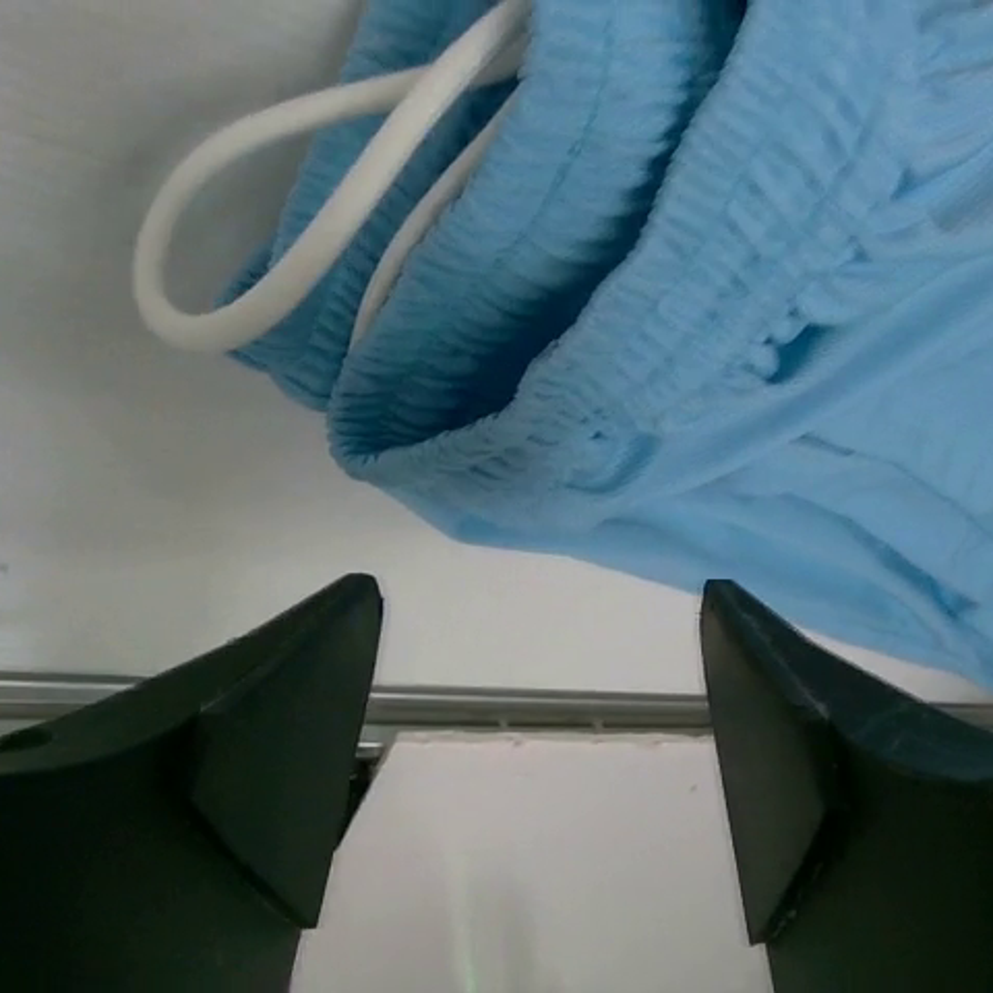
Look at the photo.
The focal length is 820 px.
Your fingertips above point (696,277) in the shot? No.
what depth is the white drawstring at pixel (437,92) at It's roughly 0.137 m from the lens.
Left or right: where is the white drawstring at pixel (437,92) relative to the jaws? Going by the photo, left.
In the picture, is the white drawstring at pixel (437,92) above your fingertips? Yes.
